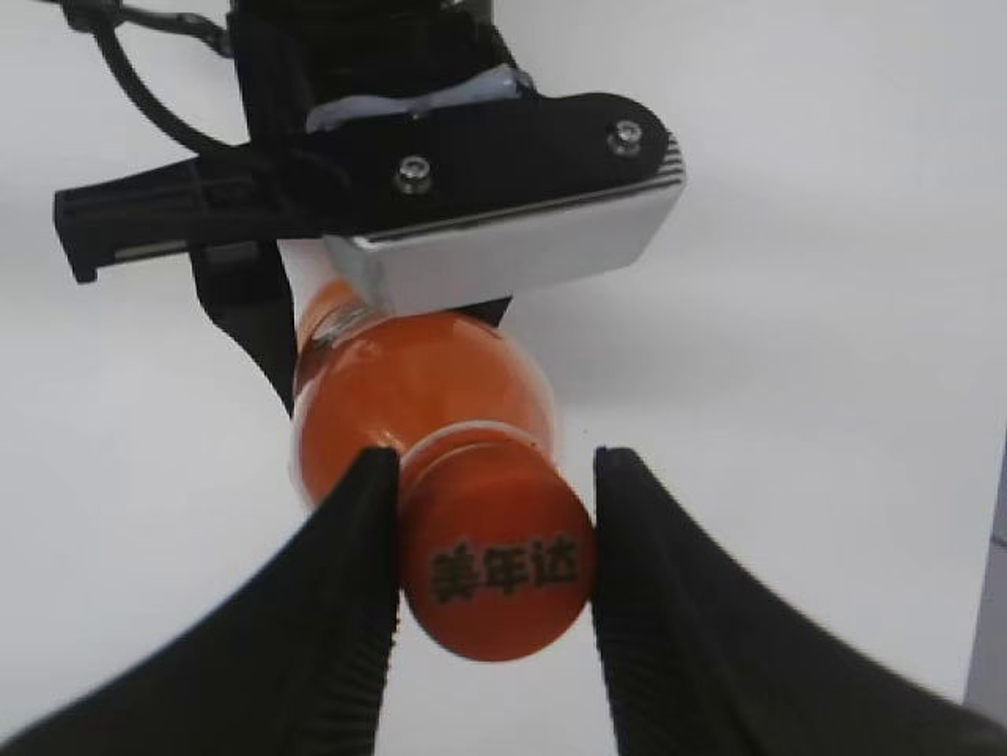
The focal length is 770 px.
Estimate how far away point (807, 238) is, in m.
0.395
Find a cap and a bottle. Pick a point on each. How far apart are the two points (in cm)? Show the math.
Cap: at (497, 534), depth ~ 10.6 cm
Bottle: at (435, 386), depth ~ 16.0 cm
Difference across the image ~ 2.2 cm
Depth difference = 16.0 - 10.6 = 5.4 cm
Total distance = sqrt(difference across the image**2 + depth difference**2) = sqrt(2.2**2 + 5.4**2) = 5.8 cm
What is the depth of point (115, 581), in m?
0.329
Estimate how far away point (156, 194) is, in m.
0.206
